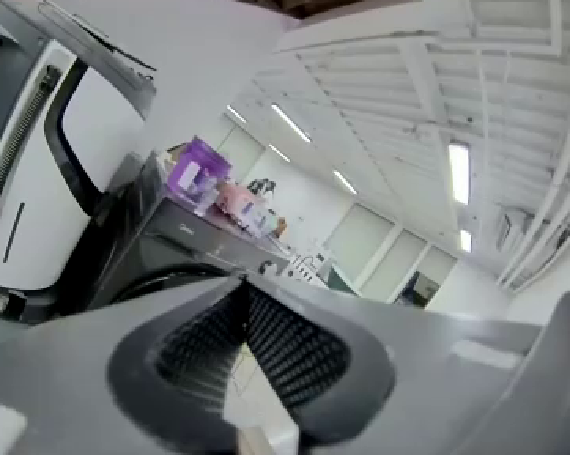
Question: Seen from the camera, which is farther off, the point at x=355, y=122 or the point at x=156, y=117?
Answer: the point at x=355, y=122

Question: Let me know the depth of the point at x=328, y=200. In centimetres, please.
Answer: 731 cm

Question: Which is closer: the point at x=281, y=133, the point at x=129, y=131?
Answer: the point at x=129, y=131

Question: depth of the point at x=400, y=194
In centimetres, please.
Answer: 479 cm

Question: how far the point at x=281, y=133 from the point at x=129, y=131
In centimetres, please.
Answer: 545 cm

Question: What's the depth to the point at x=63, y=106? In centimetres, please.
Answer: 36 cm

